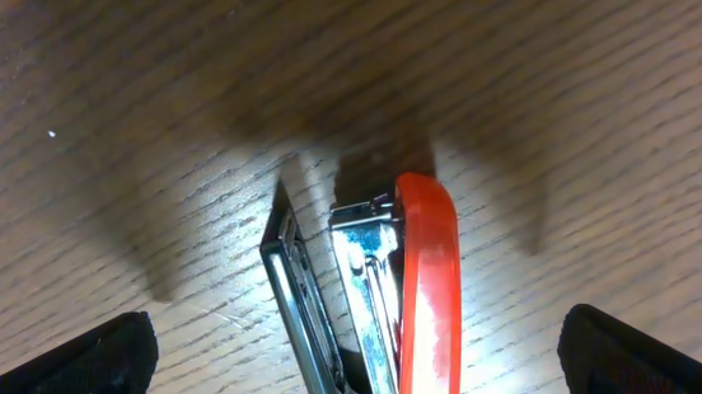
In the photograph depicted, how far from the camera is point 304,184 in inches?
3.78

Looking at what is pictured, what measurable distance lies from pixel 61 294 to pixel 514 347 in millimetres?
125

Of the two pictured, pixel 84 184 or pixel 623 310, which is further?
pixel 623 310

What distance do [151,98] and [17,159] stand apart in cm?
3.4

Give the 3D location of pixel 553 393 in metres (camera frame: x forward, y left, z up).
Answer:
(0.132, -0.065, -0.063)

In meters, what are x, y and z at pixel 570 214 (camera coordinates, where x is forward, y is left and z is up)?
(0.103, -0.055, -0.004)

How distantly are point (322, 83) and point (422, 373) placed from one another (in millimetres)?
66

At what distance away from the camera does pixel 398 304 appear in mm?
92

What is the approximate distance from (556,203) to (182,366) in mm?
111

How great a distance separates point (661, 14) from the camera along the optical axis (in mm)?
83

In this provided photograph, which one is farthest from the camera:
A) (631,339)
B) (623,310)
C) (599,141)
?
(623,310)

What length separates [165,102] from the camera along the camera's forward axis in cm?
8.6

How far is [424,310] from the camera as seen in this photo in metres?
0.085

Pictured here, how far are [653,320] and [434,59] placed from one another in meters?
0.103

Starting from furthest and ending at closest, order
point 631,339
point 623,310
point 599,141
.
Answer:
1. point 623,310
2. point 599,141
3. point 631,339

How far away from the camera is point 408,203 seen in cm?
8.1

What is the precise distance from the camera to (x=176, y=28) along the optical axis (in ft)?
0.262

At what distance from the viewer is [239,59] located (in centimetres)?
8.3

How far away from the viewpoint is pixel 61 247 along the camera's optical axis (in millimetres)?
100

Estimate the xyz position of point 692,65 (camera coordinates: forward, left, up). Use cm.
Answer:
(8.8, -7.5, 2.9)

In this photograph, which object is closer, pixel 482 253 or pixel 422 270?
pixel 422 270

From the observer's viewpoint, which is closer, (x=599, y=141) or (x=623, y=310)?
(x=599, y=141)

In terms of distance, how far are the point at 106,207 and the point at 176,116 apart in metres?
0.029
